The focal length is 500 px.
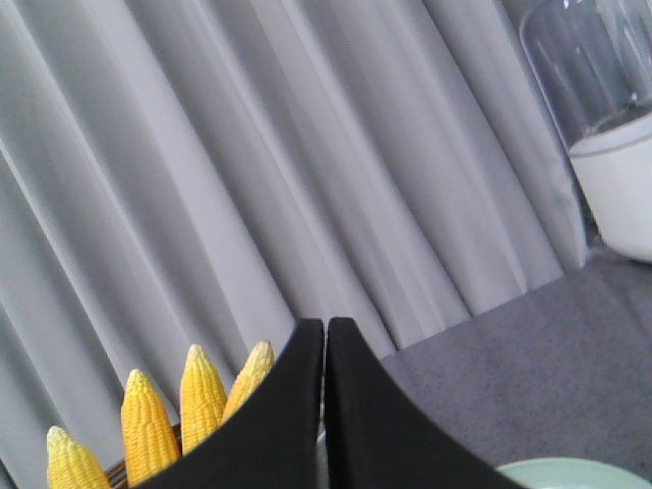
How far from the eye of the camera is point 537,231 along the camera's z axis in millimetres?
764

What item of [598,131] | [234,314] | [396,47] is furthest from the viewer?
[234,314]

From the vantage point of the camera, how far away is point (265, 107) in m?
0.770

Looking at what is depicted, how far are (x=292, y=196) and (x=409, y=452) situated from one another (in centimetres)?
72.6

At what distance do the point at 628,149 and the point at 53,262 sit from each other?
87.1cm

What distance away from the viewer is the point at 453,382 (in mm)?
624

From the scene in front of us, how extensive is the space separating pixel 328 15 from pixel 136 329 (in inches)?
23.37

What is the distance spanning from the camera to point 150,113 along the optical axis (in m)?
0.790

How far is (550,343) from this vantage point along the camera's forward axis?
1.955 feet

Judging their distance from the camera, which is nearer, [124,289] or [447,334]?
[447,334]

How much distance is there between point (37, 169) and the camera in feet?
2.704

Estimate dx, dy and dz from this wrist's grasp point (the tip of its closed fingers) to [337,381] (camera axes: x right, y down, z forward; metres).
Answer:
(0.003, -0.004, -0.031)

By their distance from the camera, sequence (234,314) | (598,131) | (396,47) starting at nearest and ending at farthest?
1. (598,131)
2. (396,47)
3. (234,314)

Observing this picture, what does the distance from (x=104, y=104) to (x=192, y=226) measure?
0.238 meters

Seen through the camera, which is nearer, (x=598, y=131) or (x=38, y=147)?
(x=598, y=131)

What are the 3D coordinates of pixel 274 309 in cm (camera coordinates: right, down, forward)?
(-7.5, 12.1, 81.1)

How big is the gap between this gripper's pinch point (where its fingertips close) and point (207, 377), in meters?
0.401

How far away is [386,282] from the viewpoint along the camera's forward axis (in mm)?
819

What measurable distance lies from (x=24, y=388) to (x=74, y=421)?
0.363ft

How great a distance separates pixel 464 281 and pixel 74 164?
655 millimetres

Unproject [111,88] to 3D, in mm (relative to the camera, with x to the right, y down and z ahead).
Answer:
(-332, -232, 806)

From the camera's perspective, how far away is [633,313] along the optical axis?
0.571m

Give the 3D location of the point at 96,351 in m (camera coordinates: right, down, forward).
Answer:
(-0.386, 0.202, 0.878)

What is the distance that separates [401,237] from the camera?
784 mm

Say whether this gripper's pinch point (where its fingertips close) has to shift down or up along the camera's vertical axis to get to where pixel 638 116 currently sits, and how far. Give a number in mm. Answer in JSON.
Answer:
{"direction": "up", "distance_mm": 174}

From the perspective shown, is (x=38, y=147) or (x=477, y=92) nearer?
(x=477, y=92)

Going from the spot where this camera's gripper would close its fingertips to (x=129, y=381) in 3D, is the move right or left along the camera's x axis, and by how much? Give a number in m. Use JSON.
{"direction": "left", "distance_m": 0.194}
